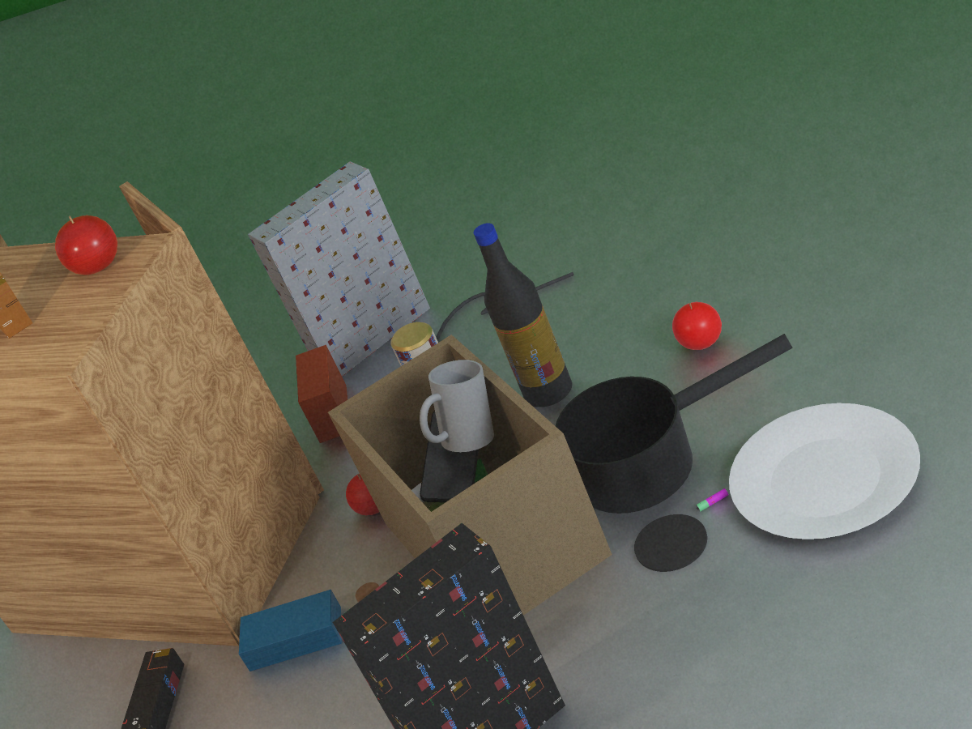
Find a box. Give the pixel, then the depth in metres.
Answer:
(289, 630), 2.077 metres

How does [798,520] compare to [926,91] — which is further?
[926,91]

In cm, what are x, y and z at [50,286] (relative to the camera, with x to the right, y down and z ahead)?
(-56.3, -10.1, 203.4)

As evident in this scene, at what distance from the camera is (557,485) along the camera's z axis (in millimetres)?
1947

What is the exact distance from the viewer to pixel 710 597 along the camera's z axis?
1935mm

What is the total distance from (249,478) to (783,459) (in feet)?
2.380

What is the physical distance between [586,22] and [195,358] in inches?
57.54

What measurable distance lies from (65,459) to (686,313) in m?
0.892

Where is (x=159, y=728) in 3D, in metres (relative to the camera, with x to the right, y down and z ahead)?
(-0.426, 0.475, 2.051)

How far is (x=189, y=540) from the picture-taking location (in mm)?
2044

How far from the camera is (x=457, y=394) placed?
2.013 m

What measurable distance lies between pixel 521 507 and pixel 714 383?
1.097ft

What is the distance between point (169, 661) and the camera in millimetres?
2112

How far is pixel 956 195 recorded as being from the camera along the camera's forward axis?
7.818 feet

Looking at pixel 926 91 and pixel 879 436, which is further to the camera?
pixel 926 91

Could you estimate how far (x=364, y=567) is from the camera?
7.154 feet

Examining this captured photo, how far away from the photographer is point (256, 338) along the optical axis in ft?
8.898

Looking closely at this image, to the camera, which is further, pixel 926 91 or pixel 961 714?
pixel 926 91
